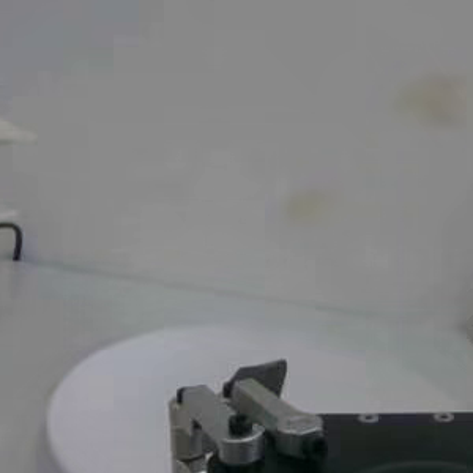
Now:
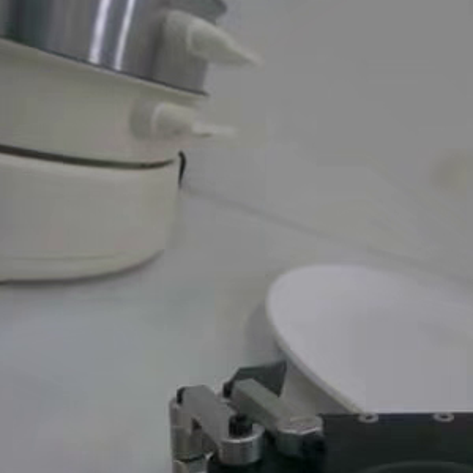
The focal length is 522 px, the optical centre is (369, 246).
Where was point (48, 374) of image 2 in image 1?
out of view
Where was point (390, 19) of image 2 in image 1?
[216, 63]
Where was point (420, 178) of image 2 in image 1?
[273, 216]
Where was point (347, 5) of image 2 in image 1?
[170, 53]
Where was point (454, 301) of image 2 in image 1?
[301, 342]
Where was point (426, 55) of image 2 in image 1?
[259, 95]
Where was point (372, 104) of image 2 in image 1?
[212, 149]
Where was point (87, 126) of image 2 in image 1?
out of view
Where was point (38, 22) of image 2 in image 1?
out of view
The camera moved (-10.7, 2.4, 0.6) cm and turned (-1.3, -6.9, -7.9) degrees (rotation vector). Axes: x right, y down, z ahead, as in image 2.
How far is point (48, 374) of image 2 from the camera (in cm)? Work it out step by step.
Match in image 1: out of view, so can't triangulate
Estimated depth ≈ 26.8 cm
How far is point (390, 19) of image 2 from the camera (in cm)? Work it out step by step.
Match in image 1: (216, 63)
Lens distortion: small
Without the rotation = (216, 63) rotated by (1.3, 6.9, 7.9) degrees = (308, 40)
Shift in x = 308 - 390 = -82 px
Pixels from centre = 308 - 369 = -61 px
Depth = (focal length × move right - pixels from centre × move ahead) / shift = (522 × (-10.7) - (-61) × 0.6) / (-82) = (-5585.4 - (-36.6)) / (-82) = -5548.8 / (-82) = 67.7 cm
